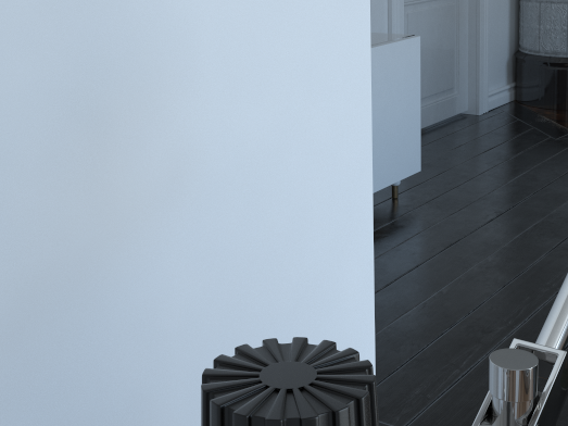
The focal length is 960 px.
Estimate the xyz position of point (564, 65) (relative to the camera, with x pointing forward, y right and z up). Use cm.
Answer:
(589, 176, 92)

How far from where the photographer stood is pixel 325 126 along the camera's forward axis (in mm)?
628

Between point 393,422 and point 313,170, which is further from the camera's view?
point 393,422

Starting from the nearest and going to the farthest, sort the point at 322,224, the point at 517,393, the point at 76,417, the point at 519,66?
the point at 517,393, the point at 76,417, the point at 322,224, the point at 519,66

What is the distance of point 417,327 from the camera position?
303 centimetres

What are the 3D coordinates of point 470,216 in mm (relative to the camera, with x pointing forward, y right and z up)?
(4037, 787, -14)

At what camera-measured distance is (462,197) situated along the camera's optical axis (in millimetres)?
4300

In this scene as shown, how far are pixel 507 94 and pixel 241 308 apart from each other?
5.90 m

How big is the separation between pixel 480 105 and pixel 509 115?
0.62 ft

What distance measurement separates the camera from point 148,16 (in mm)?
485

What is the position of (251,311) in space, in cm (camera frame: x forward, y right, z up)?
(60, -2, -6)

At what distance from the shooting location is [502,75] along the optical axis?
20.2 feet

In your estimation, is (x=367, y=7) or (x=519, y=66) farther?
(x=519, y=66)

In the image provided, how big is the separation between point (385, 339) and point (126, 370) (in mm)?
2490

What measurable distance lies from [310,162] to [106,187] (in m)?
0.17

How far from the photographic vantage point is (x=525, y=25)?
607cm

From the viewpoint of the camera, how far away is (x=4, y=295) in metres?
0.44

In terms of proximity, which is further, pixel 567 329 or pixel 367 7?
pixel 367 7

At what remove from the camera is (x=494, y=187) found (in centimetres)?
443

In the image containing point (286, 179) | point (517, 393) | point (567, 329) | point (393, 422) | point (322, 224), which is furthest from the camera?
point (393, 422)

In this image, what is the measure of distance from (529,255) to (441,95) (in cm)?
226

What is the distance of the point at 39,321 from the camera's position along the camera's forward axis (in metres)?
0.46
